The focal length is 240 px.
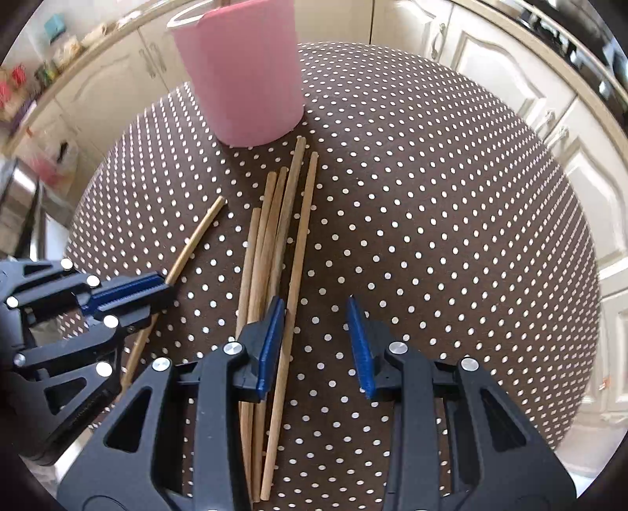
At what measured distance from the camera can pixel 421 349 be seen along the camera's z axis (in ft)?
0.39

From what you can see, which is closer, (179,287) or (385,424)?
(385,424)

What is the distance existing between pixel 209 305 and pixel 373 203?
0.394 ft

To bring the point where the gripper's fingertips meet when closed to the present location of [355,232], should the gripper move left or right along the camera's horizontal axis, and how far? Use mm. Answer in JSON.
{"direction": "right", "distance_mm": 23}

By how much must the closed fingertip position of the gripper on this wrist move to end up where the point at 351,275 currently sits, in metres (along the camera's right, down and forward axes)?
(0.019, -0.018, 0.006)

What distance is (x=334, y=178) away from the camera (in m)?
0.16

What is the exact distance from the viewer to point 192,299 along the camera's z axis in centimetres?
13.4

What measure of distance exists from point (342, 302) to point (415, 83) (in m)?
0.23

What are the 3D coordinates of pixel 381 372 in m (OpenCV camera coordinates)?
(0.020, 0.040, 0.066)

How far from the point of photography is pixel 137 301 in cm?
10.5

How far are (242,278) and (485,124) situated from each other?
26.1cm

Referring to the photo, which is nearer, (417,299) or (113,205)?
(417,299)

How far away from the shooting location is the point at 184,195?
6.32 inches

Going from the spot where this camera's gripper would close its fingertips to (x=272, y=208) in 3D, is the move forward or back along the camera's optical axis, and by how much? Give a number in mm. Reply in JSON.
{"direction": "forward", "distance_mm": 20}

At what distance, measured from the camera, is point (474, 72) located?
431 millimetres

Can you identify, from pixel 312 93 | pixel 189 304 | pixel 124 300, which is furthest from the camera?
pixel 312 93

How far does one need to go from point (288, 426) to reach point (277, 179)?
0.15 m

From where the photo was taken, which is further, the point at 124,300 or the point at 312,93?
the point at 312,93

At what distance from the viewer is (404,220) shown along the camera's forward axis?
0.15 meters

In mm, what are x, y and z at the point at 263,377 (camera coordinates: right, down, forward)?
(-16, 42, 67)

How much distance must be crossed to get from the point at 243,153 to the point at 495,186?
20.3 cm

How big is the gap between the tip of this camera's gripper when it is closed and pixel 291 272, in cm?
2.6

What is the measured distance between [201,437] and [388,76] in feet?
0.97

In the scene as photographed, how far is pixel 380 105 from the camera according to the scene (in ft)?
0.60

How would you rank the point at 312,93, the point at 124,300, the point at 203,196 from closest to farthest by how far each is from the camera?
1. the point at 124,300
2. the point at 203,196
3. the point at 312,93

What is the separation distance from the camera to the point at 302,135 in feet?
0.57

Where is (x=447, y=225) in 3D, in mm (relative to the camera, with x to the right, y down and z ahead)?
(87, -11, 143)
